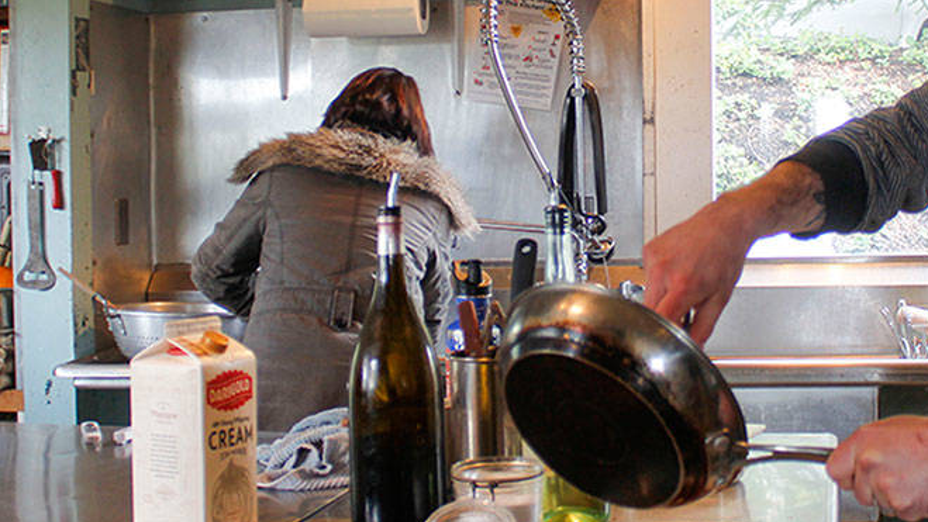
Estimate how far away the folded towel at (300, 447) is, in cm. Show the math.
Edges: (257, 449), (349, 449)
Actual size ≈ 13.0 cm
Size in pixels = 349 − 257 = 92 px
Focal length ≈ 1310 px
Depth = focal length × actual size ÷ size in pixels = 1310 × 13.0 ÷ 92 = 185.1 cm
